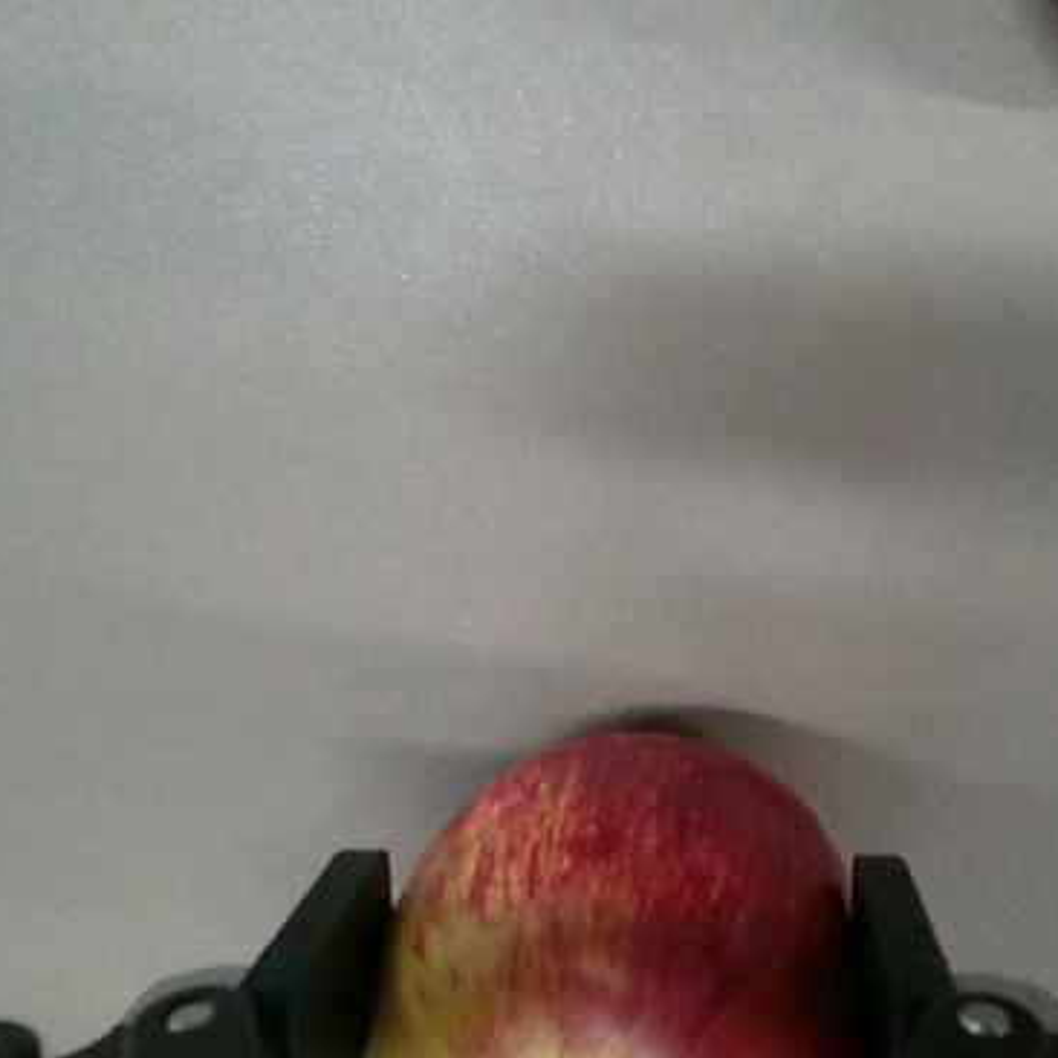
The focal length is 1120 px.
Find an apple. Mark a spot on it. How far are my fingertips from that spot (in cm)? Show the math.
Where the fingertips would meet: pixel (618, 942), depth ≈ 16.4 cm
Apple: pixel (617, 1013), depth ≈ 12.5 cm
Forward = object depth − fingertip depth = 12.5 − 16.4 = -3.9 cm
Right of the fingertips ≈ 0.2 cm
Down from the fingertips ≈ -0.7 cm
Distance = √(forward² + right² + down²) = √((-3.9)² + 0.2² + (-0.7)²) = 4.0 cm
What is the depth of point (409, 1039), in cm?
13.0
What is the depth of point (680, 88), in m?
0.166
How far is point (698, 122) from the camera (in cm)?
16.7
